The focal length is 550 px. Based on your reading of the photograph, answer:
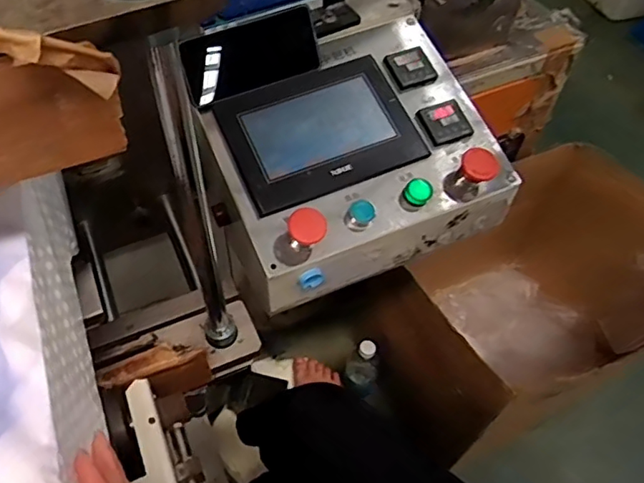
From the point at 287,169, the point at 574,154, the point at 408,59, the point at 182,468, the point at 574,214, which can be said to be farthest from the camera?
the point at 574,214

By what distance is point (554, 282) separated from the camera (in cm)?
149.1

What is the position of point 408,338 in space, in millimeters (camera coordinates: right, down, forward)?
(155, 178, 1074)

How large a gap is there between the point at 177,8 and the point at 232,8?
1.734ft

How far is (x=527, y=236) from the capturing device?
4.751ft

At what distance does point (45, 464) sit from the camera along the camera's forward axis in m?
0.267

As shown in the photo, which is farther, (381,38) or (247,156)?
(381,38)

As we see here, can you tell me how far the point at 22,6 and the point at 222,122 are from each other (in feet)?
1.242

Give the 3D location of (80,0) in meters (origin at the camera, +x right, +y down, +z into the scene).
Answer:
(-0.115, -0.115, 0.246)

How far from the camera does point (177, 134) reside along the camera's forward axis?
0.346 metres

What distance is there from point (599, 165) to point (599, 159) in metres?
0.016

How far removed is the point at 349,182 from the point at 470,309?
92.7 centimetres

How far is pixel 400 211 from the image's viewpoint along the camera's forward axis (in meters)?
0.624

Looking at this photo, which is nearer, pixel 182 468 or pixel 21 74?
pixel 21 74

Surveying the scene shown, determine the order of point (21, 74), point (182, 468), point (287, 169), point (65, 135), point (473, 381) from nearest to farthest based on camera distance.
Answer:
point (21, 74), point (65, 135), point (182, 468), point (287, 169), point (473, 381)

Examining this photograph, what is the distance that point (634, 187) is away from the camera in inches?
48.09

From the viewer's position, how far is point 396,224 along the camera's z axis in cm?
62.1

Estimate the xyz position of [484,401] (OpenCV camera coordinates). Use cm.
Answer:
(24.9, 24.9, 92.8)

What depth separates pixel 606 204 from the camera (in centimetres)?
128.4

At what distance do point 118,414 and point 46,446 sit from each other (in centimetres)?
16.4

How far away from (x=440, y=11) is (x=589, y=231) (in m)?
0.765

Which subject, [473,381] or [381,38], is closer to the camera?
[381,38]

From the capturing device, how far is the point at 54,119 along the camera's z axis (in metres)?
0.259
